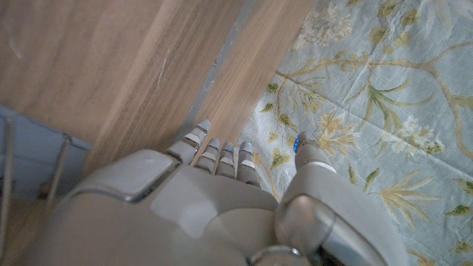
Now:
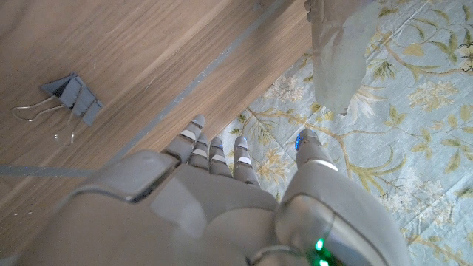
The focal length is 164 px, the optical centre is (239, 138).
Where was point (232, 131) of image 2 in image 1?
[264, 109]
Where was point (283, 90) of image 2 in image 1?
[320, 30]
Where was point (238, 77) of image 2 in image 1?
[272, 25]
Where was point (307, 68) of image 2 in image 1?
out of view
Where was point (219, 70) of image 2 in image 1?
[253, 15]
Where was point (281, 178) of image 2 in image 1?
[350, 147]
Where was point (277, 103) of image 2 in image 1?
[317, 50]
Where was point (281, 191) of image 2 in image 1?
[354, 163]
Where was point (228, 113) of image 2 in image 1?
[259, 86]
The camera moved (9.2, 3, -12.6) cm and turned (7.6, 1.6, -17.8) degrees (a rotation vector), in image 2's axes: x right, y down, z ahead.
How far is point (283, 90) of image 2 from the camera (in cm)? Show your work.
In image 1: (320, 30)
Lens distortion: small, but non-square pixels can throw off triangulation
Depth by eye ~ 54.5 cm
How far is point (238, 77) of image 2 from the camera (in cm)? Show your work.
In image 1: (272, 25)
Lens distortion: small, but non-square pixels can throw off triangulation
Depth by eye ~ 40.9 cm
